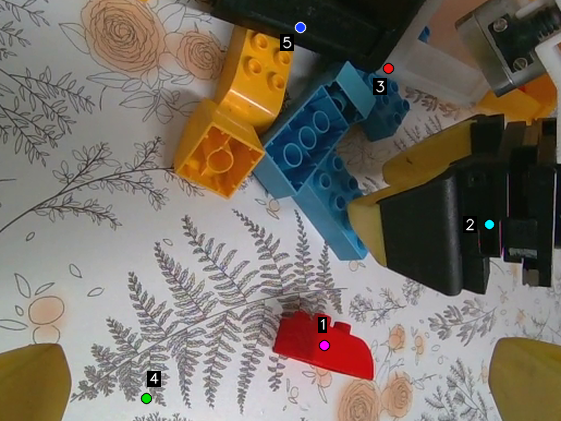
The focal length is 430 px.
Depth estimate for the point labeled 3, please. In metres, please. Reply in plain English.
0.278 m.
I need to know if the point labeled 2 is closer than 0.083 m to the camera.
Nope
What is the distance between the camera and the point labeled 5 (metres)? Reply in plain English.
Close to 0.227 m.
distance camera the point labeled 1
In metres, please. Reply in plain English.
Roughly 0.213 m from the viewpoint.
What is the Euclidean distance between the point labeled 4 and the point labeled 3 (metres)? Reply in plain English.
approx 0.237 m
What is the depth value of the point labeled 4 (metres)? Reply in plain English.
It's roughly 0.186 m from the lens.
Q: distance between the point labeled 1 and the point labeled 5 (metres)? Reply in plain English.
roughly 0.167 m
